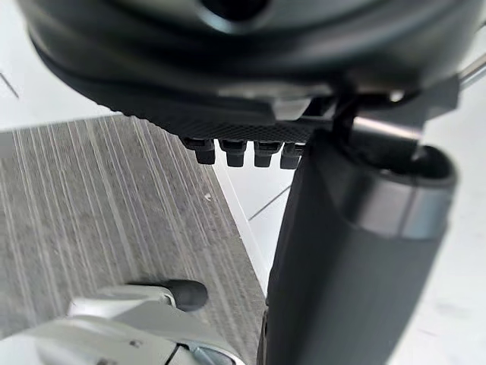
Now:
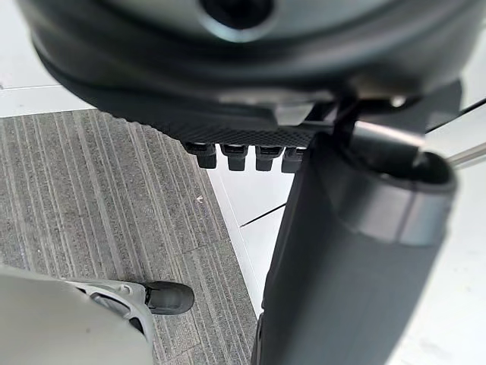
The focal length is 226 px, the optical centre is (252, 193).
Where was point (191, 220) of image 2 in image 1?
[201, 218]
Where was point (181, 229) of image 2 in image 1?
[191, 227]
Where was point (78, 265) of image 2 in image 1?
[94, 265]
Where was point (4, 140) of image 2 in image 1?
[22, 148]
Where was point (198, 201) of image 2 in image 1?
[206, 198]
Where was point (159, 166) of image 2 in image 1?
[167, 167]
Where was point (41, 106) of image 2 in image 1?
[55, 115]
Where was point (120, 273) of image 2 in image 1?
[134, 272]
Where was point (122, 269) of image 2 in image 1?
[136, 268]
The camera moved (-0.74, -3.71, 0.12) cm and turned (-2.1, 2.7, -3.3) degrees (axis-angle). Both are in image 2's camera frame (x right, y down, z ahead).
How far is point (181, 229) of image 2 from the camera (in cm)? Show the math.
Same point in image 1: (191, 227)
Lens distortion: small
Without the rotation = (191, 227) rotated by (2.1, -2.7, 3.3) degrees = (178, 215)
Disparity in y = 215 − 229 = -14 px
Pixels from centre = 215 − 193 = 22 px
Depth = (focal length × move down − pixels from centre × move ahead) / disparity = (226 × (-3.71) − 22 × 0.12) / (-14) = (-838.46 − 2.64) / (-14) = -841.1 / (-14) = 60.1 cm
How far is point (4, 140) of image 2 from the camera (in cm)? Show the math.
Same point in image 1: (22, 148)
Lens distortion: too large to triangulate
Depth ≈ 50.9 cm
